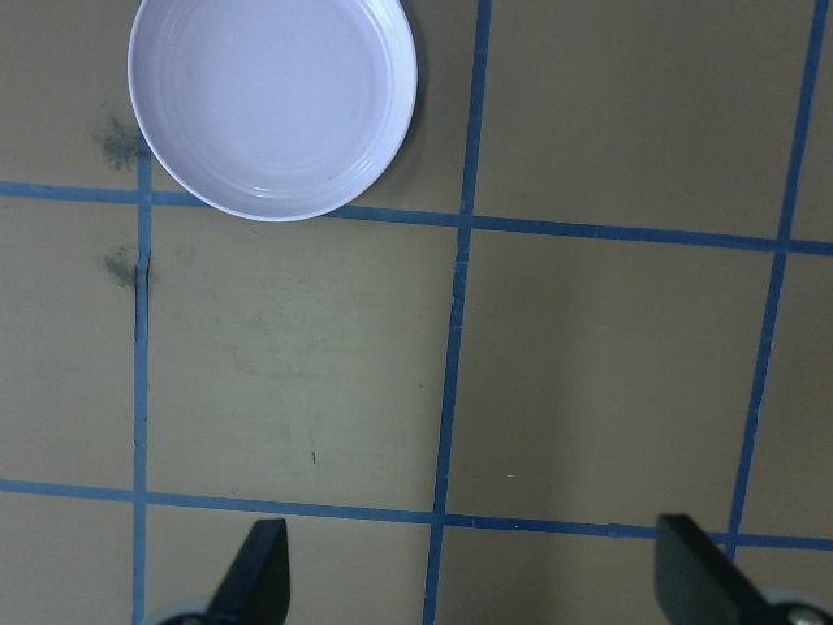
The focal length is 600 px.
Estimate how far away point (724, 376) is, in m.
0.468
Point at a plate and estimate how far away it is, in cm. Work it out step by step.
Pixel: (273, 104)
Edges: (134, 110), (411, 110)
Span in the image = 411 - 134 = 277 px
True span: about 19.1 cm
Distance = focal length * true span / span in the image = 600 * 19.1 / 277 = 41.4 cm
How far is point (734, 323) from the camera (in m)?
0.462
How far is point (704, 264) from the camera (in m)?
0.456
